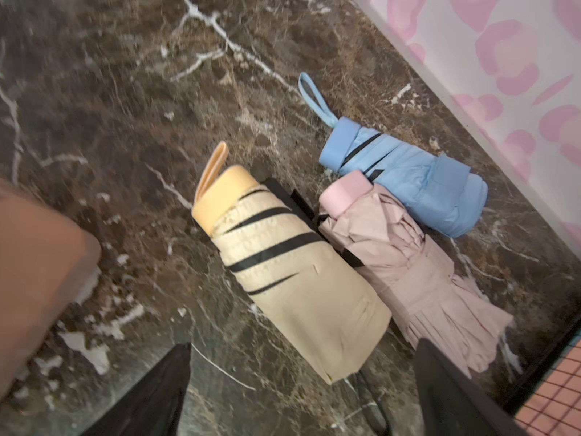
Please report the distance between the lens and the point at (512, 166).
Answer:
Somewhere near 30 cm.
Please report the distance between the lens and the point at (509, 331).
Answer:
Somewhere near 24 cm.
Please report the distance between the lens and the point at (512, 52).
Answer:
Somewhere near 26 cm.
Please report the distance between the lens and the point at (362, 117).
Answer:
Somewhere near 29 cm.
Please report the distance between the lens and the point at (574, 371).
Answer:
Somewhere near 21 cm.
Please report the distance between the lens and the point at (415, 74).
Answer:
Somewhere near 31 cm.
